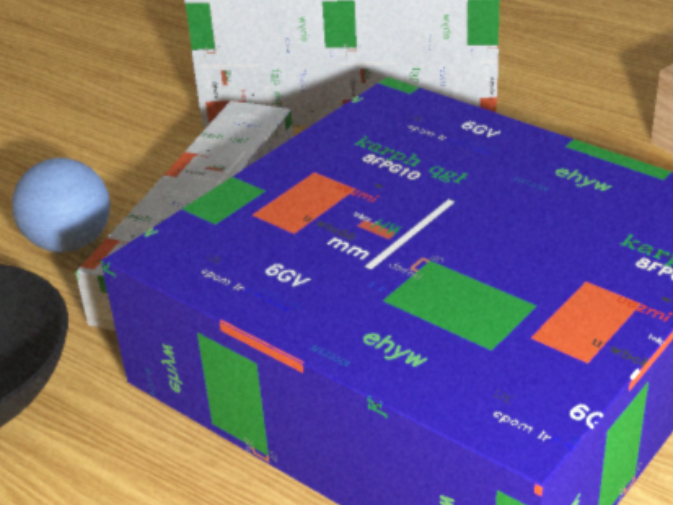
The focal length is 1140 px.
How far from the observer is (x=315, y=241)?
56.4 cm

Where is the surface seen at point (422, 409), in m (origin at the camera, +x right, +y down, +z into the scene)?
(0.035, 0.064, 0.466)

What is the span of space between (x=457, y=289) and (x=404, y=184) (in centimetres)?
9.3

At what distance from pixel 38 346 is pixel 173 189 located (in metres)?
0.13

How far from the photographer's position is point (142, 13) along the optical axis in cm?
98.7

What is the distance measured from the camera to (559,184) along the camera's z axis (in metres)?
0.59

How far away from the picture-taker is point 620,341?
492mm

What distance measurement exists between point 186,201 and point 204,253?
0.401 feet

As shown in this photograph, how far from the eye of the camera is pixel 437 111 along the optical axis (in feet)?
2.17

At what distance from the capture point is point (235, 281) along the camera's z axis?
54.3 cm

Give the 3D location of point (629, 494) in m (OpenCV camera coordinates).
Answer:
(0.137, 0.113, 0.528)

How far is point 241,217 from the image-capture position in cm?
58.5

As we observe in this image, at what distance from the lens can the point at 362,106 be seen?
67.1cm

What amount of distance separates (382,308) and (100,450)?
164 millimetres

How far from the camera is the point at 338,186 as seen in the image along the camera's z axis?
604 millimetres

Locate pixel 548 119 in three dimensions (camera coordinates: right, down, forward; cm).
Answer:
(15.1, -9.5, 81.0)
